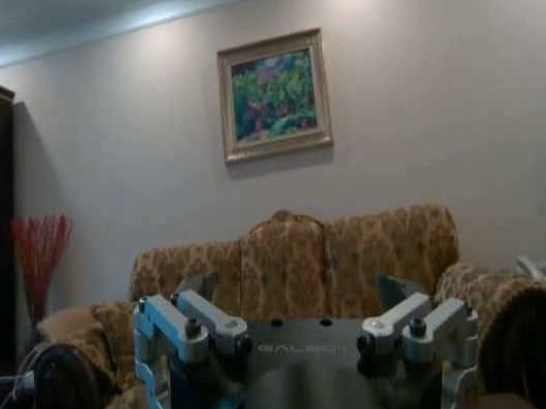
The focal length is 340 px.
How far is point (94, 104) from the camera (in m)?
2.743
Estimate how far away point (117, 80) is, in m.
2.732
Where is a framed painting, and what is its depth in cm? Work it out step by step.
Location: (275, 96)
Edge pixels: (221, 102), (327, 89)
Size in pixels = √((327 - 221)² + (102 - 89)²) = 107 px
Actual size ≈ 79.2 cm
Depth = focal length × actual size / size in pixels = 340 × 79.2 / 107 = 251.7 cm
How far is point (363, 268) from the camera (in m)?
1.923
